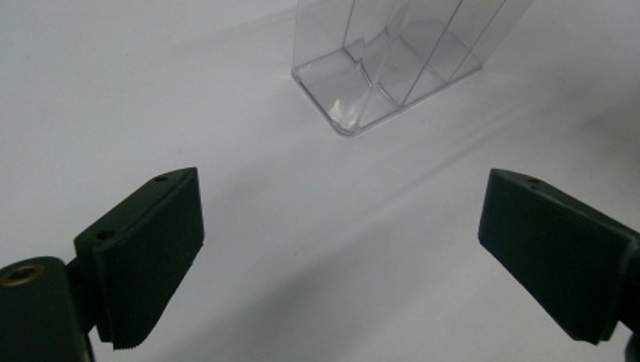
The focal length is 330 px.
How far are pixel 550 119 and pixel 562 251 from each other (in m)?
0.181

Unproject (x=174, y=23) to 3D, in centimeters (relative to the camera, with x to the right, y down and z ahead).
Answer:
(-9.2, -10.0, 20.6)

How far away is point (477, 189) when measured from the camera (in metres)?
0.181

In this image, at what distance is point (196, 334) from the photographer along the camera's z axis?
0.432 ft

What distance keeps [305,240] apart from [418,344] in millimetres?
67

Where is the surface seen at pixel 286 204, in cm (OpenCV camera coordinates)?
(-1.7, 1.1, 16.1)

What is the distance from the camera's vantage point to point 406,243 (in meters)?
0.161

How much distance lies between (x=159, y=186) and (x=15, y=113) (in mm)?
142

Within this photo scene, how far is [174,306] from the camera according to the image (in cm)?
13.5

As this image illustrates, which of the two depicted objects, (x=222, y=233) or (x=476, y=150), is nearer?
(x=222, y=233)

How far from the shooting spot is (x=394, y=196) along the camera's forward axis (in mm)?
172

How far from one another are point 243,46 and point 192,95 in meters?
0.049

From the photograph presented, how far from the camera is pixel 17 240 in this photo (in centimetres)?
13.8

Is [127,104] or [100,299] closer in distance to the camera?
[100,299]

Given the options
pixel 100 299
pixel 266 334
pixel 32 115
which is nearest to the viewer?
pixel 100 299

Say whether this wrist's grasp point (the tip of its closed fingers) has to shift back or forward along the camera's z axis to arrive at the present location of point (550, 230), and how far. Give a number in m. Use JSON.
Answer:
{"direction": "back", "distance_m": 0.036}

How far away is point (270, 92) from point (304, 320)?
0.409ft

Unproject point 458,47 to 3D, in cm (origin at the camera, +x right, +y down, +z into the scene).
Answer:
(7.6, -7.4, 17.9)

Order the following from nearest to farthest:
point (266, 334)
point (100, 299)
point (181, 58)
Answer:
point (100, 299), point (266, 334), point (181, 58)

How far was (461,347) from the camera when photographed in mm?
143

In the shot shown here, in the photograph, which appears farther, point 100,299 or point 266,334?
point 266,334

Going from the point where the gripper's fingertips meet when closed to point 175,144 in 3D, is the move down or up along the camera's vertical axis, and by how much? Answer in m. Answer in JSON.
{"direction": "up", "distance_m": 0.021}

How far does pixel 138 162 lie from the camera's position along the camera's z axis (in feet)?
0.528

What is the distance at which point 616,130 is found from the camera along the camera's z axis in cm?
22.0

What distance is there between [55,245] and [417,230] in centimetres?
16.5

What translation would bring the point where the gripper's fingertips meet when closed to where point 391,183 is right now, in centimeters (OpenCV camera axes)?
(2.8, -0.1, 6.4)

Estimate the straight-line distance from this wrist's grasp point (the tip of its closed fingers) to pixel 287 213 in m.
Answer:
0.056
